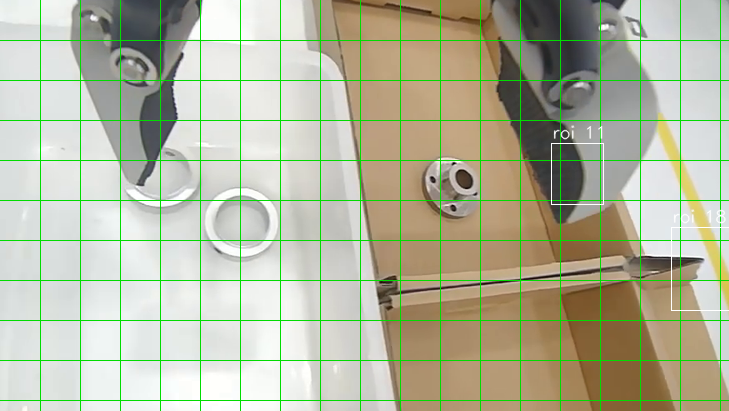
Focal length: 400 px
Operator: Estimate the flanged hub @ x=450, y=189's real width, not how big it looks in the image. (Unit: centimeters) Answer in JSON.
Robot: {"answer_cm": 4.7}
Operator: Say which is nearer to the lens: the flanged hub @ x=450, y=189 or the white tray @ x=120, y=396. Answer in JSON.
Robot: {"answer": "white tray"}
